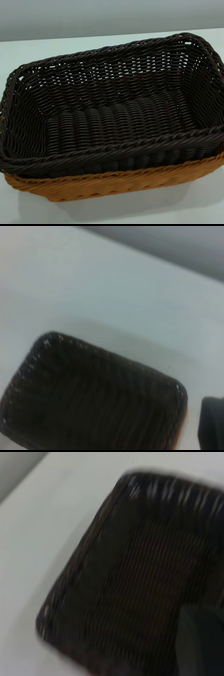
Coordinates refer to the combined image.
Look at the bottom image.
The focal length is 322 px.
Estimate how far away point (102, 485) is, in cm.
68.7
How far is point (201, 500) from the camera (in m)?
0.53
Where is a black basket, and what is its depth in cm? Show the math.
Pixel: (145, 583)
Edges: (83, 535), (196, 602)
Apparent span = sqrt((196 - 83)^2 + (602 - 535)^2) = 131 px
Physical span: about 21.2 cm
Distance = focal length * physical span / apparent span = 322 * 21.2 / 131 = 52.1 cm
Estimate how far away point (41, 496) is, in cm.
71.6
